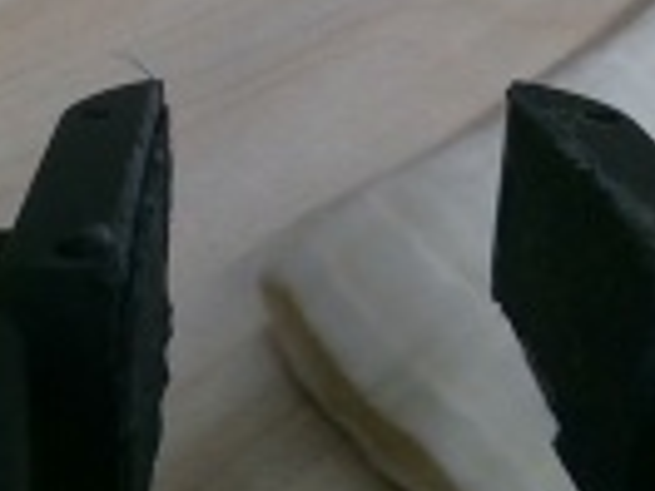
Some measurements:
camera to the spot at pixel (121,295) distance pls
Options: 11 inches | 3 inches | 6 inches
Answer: 3 inches
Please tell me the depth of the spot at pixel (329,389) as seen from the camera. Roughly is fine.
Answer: 5 inches
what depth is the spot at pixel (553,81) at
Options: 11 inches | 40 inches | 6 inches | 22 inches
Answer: 6 inches
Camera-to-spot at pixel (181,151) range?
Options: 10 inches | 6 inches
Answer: 6 inches
